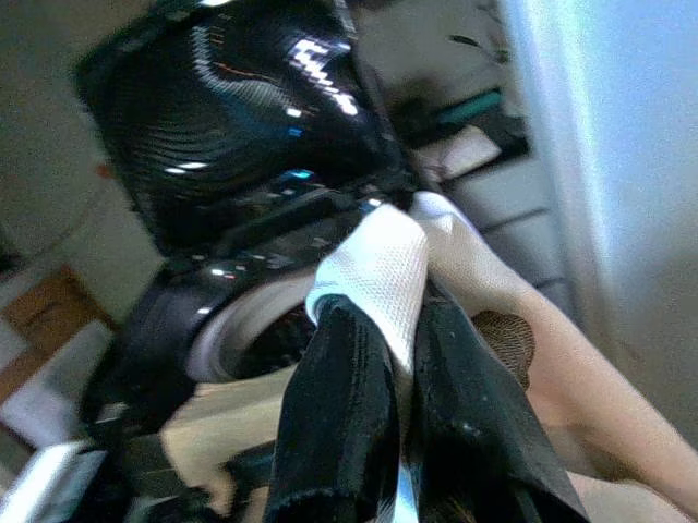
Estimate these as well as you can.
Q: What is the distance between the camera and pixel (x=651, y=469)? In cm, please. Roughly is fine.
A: Pixel (x=651, y=469) sits about 10cm away.
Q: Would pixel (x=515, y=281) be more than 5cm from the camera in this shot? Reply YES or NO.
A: YES
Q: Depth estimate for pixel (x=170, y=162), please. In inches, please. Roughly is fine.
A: 29in or so.
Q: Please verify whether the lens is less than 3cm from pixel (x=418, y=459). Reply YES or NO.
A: NO
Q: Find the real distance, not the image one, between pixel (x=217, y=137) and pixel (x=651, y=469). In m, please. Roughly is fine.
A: Around 0.73m, point to point.
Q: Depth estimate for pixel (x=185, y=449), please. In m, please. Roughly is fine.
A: I'd say 0.53m.
